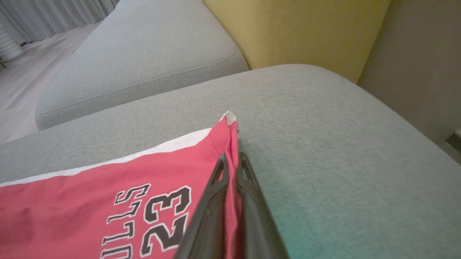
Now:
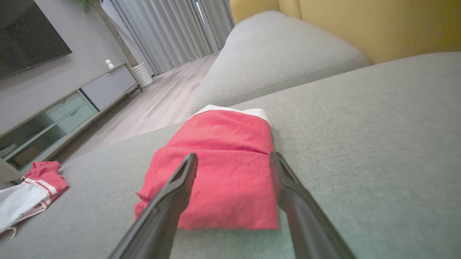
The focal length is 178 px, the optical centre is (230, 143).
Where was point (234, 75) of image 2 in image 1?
[93, 67]
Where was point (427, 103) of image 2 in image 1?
[250, 148]
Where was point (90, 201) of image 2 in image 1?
out of view
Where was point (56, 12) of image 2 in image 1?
out of view
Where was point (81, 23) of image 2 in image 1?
out of view
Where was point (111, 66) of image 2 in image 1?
out of view
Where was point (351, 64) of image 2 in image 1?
[225, 65]
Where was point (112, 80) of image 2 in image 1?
out of view
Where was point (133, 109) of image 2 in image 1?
out of view
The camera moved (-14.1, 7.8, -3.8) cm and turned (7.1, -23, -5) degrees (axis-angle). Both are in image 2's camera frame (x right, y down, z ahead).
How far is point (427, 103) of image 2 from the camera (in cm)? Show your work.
Match in image 1: (250, 148)
Lens distortion: too large to triangulate
Estimated depth ≈ 19.5 cm
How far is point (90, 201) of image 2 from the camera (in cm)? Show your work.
Match in image 1: out of view, so can't triangulate
Estimated depth ≈ 28.2 cm
